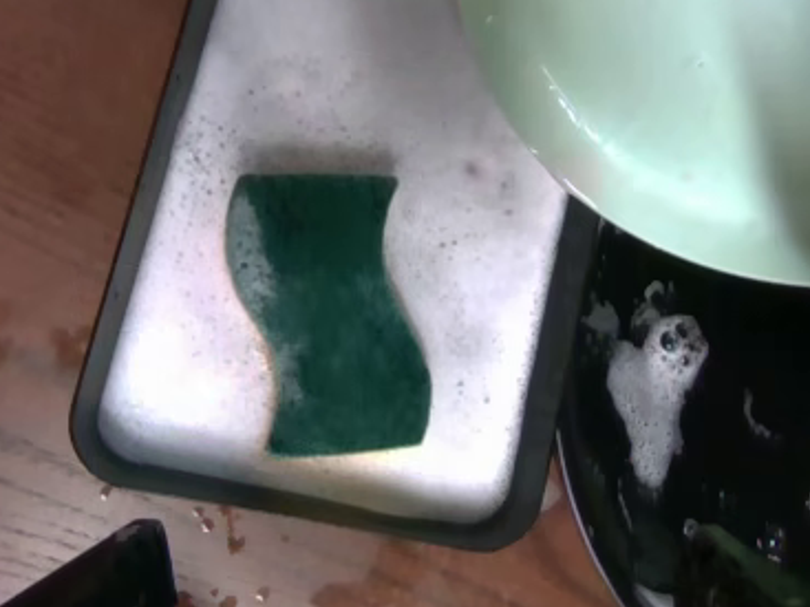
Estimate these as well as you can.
Input: tool tip to the sponge, distance please
In cm, please.
Output: Approx. 20.1cm.
Input: Where does the soapy tray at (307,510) sit laterally compared with the fingertips? In cm, please.
Output: 4.7cm to the left.
Input: what depth is the soapy tray at
In cm, please.
Output: Approx. 29.3cm.
